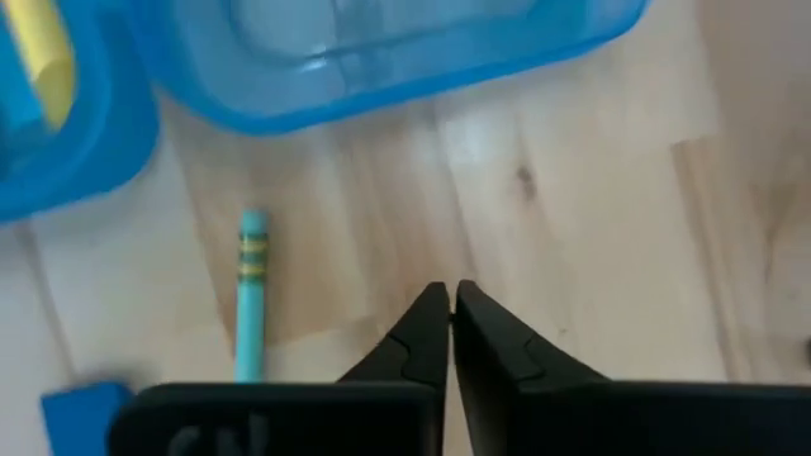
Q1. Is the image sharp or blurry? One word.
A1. Blurry

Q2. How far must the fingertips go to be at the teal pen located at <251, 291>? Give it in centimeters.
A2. 5.7 centimetres

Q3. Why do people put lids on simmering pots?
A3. A lid traps heat and steam, so the food cooks faster and loses less water.

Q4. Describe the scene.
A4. A dark gripper points down over a light wooden surface, where a teal crayon-like stick with dark and yellow bands lies. Two blue containers sit along the top, the left one holding something yellow. A small blue block-like object is at the lower left.

